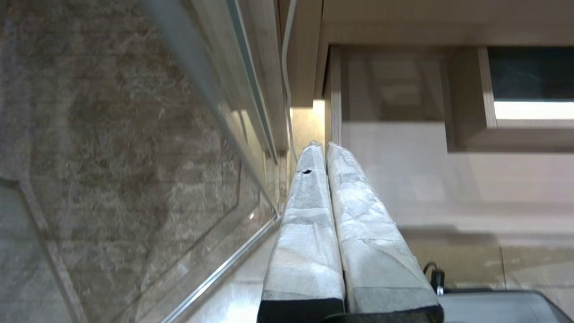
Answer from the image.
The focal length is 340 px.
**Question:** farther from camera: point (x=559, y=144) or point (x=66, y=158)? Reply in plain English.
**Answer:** That's point (x=66, y=158).

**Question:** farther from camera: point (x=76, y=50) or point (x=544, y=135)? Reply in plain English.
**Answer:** That's point (x=76, y=50).

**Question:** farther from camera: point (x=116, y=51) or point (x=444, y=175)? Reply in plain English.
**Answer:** That's point (x=116, y=51).

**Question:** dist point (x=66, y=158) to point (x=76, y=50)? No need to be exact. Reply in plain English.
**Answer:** Just about 13 inches.

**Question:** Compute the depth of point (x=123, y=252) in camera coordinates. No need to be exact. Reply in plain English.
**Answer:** Estimated at 31 inches.

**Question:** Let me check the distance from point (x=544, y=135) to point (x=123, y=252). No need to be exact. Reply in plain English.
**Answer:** Estimated: 36 inches.

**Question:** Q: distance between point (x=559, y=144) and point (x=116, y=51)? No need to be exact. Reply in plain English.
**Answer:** Estimated: 43 inches.

